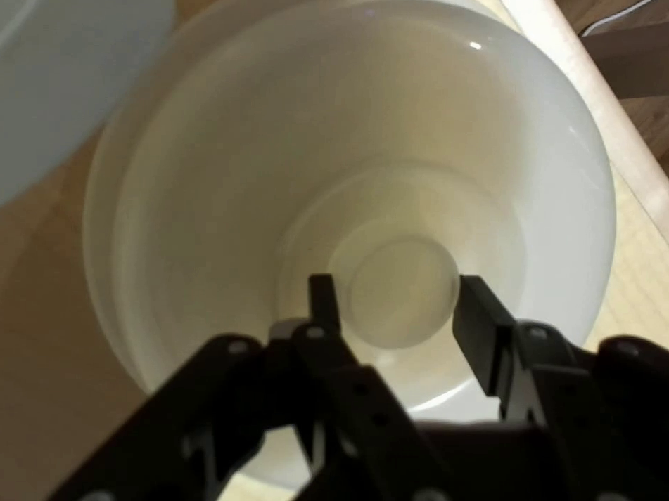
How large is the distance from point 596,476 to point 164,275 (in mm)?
139

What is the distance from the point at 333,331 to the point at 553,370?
0.049 meters

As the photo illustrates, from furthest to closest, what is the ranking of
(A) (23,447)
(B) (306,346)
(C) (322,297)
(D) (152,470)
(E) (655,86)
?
(E) (655,86)
(A) (23,447)
(C) (322,297)
(B) (306,346)
(D) (152,470)

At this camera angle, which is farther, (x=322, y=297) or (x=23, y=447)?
(x=23, y=447)

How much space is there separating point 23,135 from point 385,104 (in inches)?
4.49

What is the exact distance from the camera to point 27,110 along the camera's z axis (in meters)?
0.096

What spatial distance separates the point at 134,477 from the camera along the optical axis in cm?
8.0

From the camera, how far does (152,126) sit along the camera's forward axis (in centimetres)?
16.5

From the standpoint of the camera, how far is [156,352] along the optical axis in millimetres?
178

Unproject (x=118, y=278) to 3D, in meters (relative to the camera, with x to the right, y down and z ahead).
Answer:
(-0.074, 0.010, 0.171)

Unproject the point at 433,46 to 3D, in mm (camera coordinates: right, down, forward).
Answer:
(32, -67, 172)

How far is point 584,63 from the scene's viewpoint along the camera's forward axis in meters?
0.235

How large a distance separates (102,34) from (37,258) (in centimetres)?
11.9

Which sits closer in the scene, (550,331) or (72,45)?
(72,45)

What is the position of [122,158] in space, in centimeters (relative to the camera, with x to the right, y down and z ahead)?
(-7.1, -3.1, 16.7)

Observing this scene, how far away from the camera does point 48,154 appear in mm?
100

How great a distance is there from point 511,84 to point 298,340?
11.6 centimetres

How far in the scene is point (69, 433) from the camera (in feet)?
0.688

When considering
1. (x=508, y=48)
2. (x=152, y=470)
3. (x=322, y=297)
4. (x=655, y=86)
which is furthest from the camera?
(x=655, y=86)

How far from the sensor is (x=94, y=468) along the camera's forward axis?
81 mm

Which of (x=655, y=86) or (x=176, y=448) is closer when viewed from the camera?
(x=176, y=448)

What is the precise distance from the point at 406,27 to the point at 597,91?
4.63 inches

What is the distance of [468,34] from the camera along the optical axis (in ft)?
0.567
